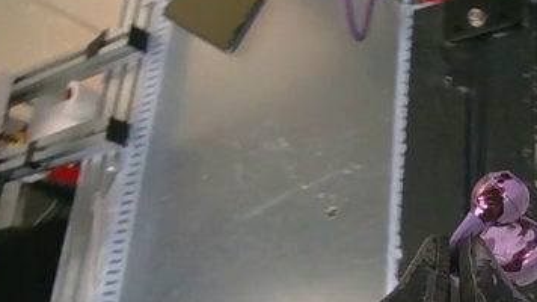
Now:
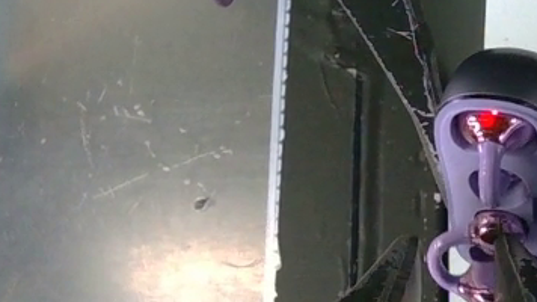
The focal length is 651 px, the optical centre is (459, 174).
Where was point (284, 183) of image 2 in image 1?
[405, 188]
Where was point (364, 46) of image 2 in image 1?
[473, 68]
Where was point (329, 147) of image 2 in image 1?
[443, 153]
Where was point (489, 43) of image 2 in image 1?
out of view
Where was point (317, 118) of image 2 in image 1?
[433, 131]
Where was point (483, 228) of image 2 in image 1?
moved
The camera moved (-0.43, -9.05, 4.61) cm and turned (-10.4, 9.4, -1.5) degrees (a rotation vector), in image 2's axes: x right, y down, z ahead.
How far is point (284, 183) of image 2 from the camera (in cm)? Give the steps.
Same point in image 1: (405, 188)
Lens distortion: small
With the camera's turn undone = (405, 188) rotated by (10.4, -9.4, 1.5) degrees = (294, 64)
Disparity in y = 64 - 183 = -119 px
Pixels from centre = 64 - 174 = -110 px
Depth = (focal length · move down - pixels from centre · move ahead) / disparity = (651 · (-9.05) - (-110) · 4.61) / (-119) = (-5891.55 - (-507.1)) / (-119) = -5384.45 / (-119) = 45.2 cm
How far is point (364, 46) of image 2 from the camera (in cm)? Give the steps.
Same point in image 1: (473, 68)
Lens distortion: small
With the camera's turn undone = (473, 68) rotated by (10.4, -9.4, 1.5) degrees = (368, -61)
Disparity in y = -61 - 46 = -107 px
Pixels from centre = -61 - 174 = -235 px
Depth = (focal length · move down - pixels from centre · move ahead) / disparity = (651 · (-9.05) - (-235) · 4.61) / (-107) = (-5891.55 - (-1083.35)) / (-107) = -4808.2 / (-107) = 44.9 cm
